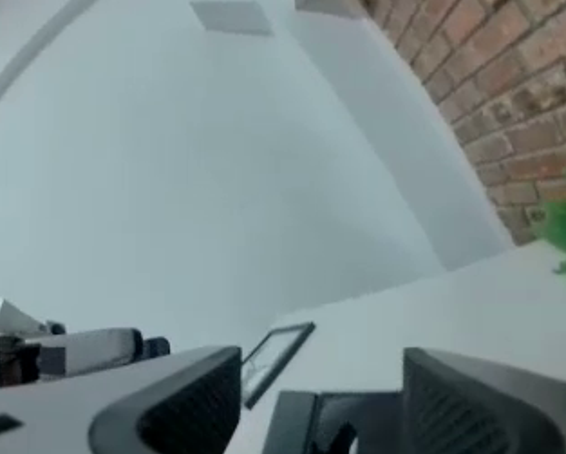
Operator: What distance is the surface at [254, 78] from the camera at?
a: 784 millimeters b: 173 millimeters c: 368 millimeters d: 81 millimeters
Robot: a: 784 millimeters
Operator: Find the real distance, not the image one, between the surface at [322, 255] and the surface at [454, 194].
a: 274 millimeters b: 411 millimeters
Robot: b: 411 millimeters
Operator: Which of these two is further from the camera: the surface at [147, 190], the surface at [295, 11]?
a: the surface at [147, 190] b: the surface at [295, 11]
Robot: a: the surface at [147, 190]
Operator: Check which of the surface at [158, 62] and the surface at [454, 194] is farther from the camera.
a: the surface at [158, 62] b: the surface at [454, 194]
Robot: a: the surface at [158, 62]
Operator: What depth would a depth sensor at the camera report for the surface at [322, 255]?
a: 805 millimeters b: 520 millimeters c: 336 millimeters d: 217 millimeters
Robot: a: 805 millimeters
